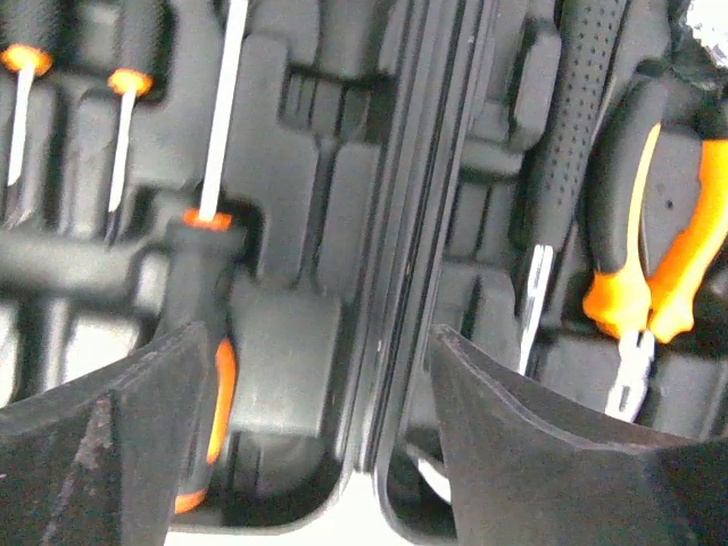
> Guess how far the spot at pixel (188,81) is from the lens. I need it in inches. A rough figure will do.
6
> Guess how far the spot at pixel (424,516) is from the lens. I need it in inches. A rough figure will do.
7
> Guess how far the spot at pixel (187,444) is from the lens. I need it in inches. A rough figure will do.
5
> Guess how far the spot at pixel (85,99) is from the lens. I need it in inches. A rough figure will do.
5
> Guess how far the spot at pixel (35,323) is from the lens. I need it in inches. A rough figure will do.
6
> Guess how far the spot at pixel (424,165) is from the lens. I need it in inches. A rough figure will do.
6
